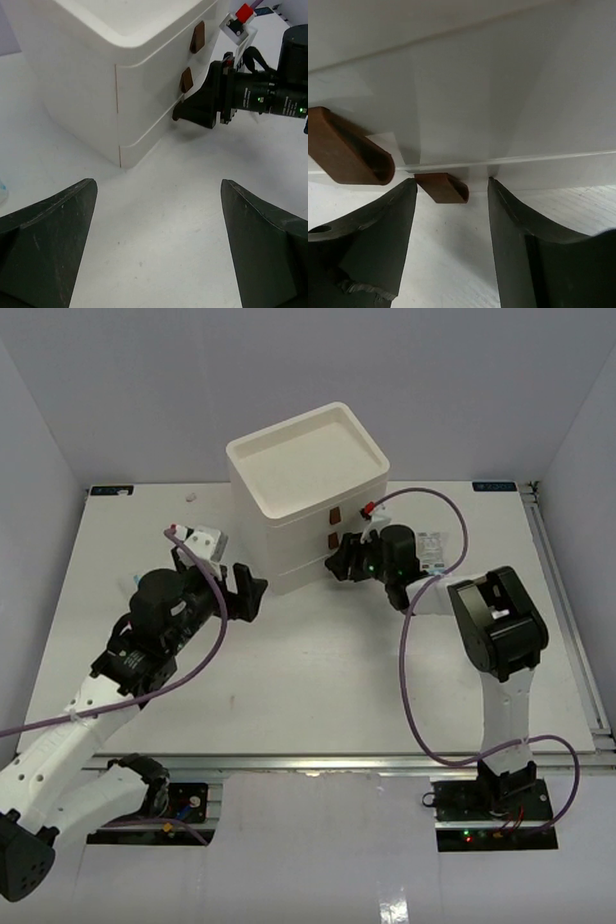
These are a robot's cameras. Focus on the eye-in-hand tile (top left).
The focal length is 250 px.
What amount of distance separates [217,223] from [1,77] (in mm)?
498

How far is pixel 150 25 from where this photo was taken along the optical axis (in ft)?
0.819

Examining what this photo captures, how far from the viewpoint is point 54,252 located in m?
0.100

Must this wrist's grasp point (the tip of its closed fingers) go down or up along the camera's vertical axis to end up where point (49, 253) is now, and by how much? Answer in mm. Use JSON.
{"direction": "down", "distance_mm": 19}

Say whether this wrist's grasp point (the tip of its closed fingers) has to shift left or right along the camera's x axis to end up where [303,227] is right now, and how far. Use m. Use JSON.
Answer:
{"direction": "right", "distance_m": 0.044}

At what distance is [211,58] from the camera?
1.972 ft

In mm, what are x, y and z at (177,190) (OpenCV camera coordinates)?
(41, 62, 431)

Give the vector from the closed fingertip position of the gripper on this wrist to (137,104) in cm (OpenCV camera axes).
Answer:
(-2.1, -7.6, 14.9)

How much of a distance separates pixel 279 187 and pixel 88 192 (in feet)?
1.349

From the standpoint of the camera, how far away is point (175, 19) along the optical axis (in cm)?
26.0

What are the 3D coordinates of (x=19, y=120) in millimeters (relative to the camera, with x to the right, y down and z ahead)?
(-246, -61, 470)

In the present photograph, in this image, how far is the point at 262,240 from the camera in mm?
82

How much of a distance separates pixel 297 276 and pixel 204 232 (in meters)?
0.358

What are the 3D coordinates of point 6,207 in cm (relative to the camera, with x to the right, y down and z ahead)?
(-22.7, 8.1, 39.4)

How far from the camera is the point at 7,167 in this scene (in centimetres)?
42.4

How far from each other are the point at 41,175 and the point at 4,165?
6.4cm

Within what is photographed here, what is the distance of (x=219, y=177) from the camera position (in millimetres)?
451

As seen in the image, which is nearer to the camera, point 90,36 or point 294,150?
point 90,36

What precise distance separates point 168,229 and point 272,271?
1.100 ft

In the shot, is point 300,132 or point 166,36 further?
point 300,132

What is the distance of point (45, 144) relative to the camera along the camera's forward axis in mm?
451

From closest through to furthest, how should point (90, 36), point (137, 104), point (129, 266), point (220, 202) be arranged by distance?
point (90, 36) → point (137, 104) → point (129, 266) → point (220, 202)

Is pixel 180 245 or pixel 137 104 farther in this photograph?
pixel 180 245

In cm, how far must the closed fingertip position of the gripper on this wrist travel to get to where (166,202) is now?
27.8

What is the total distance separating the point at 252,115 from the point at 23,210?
1.676 feet

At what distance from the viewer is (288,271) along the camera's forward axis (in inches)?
2.49

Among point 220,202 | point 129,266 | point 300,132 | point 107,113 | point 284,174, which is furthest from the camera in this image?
point 300,132
